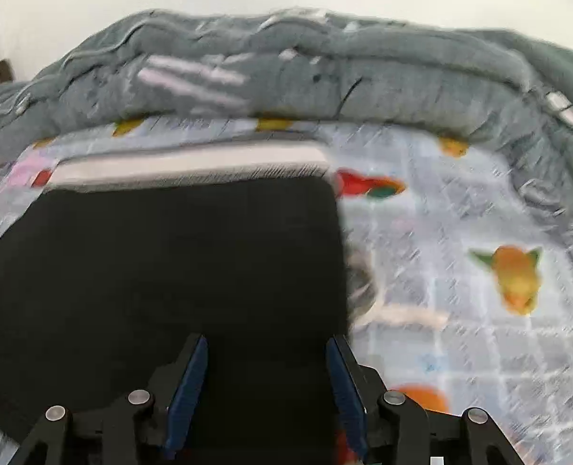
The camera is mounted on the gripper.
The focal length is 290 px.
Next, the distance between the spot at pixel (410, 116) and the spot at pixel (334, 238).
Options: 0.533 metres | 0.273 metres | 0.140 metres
0.273 metres
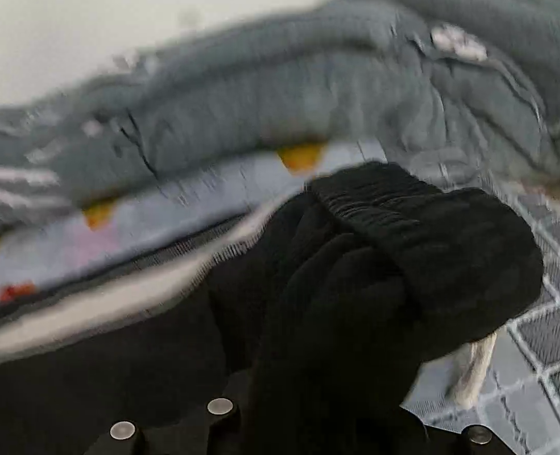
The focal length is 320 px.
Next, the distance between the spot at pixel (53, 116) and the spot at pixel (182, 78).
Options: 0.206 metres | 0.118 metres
0.206 metres
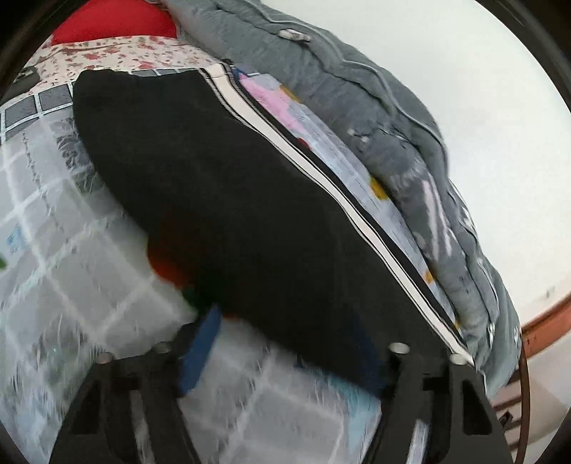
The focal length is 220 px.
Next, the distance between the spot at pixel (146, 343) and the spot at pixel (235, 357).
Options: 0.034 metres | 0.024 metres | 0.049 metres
0.049 metres
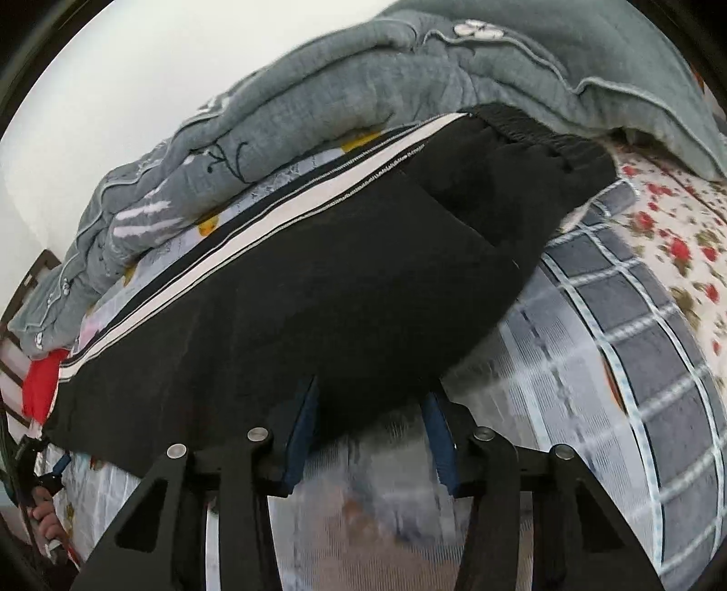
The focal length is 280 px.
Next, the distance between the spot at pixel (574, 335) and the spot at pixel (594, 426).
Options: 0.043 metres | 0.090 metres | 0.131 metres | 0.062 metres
0.043 metres
